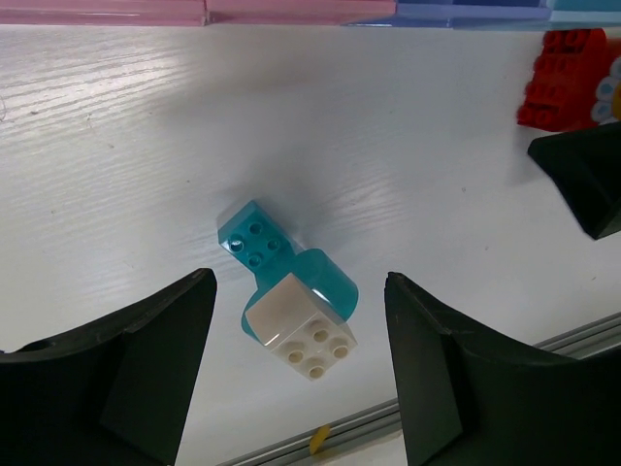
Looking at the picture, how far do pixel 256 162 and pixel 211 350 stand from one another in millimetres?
149

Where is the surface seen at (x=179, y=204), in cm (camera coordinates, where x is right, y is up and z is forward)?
(-8.1, 2.0, 23.7)

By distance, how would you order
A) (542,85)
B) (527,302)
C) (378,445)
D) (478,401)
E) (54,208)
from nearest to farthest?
(478,401) < (54,208) < (542,85) < (527,302) < (378,445)

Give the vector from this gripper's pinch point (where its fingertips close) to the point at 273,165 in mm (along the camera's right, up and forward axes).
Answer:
(-18, 62, 92)

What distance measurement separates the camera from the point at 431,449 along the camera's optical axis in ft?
0.292

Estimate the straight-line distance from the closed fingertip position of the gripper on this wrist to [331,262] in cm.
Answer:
6.5

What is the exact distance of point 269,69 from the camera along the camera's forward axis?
0.217 metres

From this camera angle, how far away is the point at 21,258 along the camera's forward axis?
0.742 feet

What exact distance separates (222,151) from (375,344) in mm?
207

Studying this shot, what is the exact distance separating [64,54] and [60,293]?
142mm

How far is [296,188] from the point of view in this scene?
0.826ft

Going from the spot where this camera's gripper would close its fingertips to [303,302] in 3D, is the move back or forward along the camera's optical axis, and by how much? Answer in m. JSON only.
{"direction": "forward", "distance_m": 0.029}

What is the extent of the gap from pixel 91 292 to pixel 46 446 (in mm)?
209

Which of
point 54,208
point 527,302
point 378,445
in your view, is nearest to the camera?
point 54,208

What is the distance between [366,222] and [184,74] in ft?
0.495

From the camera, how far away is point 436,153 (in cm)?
26.6

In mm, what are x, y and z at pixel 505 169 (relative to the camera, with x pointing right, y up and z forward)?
(147, 51, 286)

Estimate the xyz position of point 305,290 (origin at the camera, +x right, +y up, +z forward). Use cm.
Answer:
(-0.3, -2.6, 18.3)

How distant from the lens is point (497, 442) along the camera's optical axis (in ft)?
0.203

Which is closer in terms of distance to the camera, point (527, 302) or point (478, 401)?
point (478, 401)

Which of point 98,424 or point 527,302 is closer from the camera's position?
point 98,424

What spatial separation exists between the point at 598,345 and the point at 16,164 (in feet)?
1.742

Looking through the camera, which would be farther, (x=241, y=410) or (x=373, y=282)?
(x=241, y=410)

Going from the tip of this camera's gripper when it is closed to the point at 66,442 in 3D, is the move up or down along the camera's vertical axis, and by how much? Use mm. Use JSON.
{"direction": "down", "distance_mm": 19}

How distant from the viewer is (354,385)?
34.5 cm

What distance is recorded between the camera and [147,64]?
20.2 centimetres

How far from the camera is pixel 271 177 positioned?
244mm
